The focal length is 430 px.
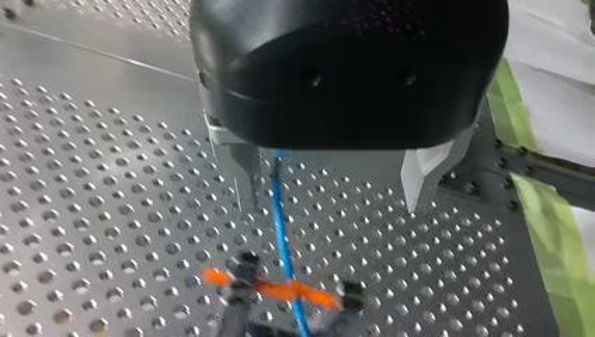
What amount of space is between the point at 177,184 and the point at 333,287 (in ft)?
0.445

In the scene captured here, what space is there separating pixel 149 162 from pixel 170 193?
0.034 m

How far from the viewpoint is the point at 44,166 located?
29.8 cm

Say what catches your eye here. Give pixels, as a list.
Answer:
- orange-tabbed fork clip [274, 288]

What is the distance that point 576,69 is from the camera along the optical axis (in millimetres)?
669

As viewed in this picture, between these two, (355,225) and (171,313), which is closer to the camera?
(171,313)

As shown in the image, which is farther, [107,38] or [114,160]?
[107,38]

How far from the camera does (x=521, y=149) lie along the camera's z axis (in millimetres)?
458

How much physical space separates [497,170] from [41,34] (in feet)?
1.484

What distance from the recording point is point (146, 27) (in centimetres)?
43.9

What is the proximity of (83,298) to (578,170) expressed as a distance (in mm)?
500

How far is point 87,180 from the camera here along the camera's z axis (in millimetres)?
299

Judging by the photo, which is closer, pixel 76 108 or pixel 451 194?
pixel 76 108

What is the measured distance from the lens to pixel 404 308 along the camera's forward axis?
0.973 ft

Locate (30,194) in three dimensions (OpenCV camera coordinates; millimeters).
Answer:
(-179, 8, 281)

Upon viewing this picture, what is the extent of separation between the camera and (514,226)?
1.244 ft

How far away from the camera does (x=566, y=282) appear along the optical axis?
0.349 m

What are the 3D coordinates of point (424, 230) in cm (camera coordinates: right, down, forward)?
(10.1, 4.1, 35.3)
